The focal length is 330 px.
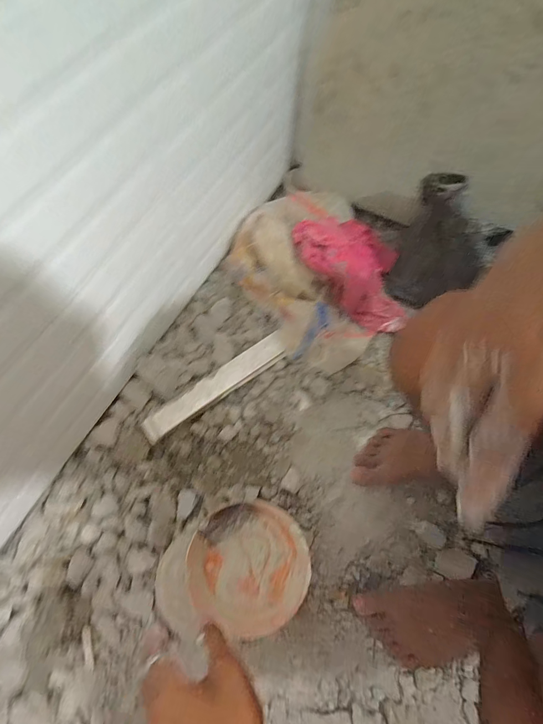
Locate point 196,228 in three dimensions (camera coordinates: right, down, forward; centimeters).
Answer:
(-14.9, -26.6, 66.2)

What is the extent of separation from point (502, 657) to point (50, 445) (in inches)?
24.21

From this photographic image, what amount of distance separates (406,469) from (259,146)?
2.224 feet

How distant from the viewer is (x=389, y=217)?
74.7 centimetres

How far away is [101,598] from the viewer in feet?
1.72

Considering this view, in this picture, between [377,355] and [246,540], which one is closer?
[246,540]

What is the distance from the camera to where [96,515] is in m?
0.58

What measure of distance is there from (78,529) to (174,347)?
359 millimetres

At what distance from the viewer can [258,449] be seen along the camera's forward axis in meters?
0.61

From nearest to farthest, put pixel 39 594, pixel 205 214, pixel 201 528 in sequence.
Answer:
pixel 201 528 → pixel 39 594 → pixel 205 214

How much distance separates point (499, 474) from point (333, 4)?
698mm

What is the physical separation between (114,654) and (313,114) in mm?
963

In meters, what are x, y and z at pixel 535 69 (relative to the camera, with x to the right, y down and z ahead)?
(0.362, -0.400, 0.456)

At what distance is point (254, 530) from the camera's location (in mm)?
531

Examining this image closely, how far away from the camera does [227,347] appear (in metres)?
0.68

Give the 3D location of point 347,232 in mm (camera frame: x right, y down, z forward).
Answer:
(152, -258, 666)

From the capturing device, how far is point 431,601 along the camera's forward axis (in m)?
0.52

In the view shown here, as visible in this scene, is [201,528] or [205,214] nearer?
[201,528]

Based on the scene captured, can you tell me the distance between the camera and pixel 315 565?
537 mm

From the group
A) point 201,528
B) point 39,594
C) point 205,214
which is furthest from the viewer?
point 205,214

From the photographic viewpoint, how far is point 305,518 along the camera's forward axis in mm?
569

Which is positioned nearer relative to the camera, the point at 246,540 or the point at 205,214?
the point at 246,540

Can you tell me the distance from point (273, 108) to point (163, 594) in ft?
2.69
